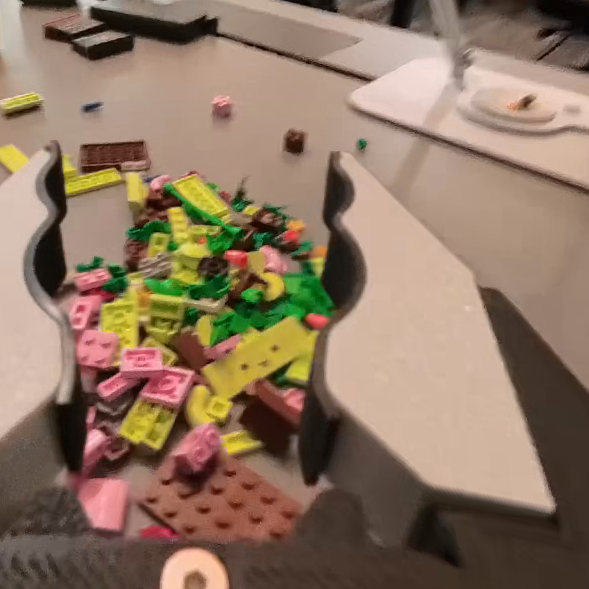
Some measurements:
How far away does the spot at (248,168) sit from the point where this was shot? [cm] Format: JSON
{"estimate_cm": 37.7}

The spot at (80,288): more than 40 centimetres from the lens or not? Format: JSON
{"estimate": false}

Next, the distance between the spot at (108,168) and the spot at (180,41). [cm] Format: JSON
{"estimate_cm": 27.3}

